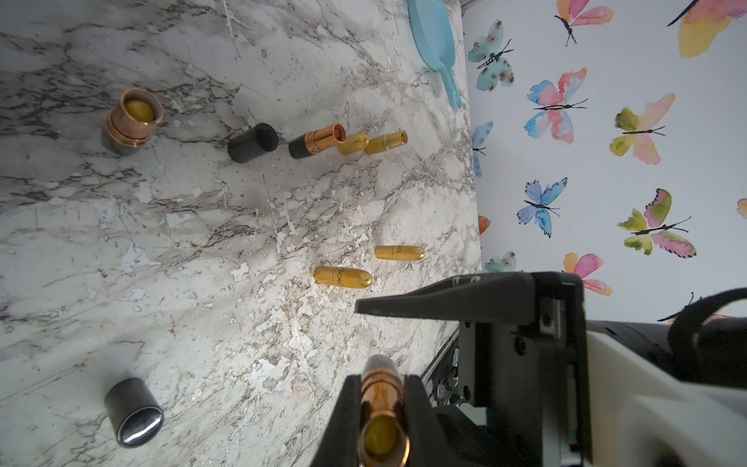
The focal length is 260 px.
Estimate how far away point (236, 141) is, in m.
0.21
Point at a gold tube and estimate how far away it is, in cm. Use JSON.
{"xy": [400, 251], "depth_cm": 34.1}
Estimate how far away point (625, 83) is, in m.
0.54
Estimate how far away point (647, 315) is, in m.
0.60
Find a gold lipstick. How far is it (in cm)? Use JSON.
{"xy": [320, 140], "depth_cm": 23.4}
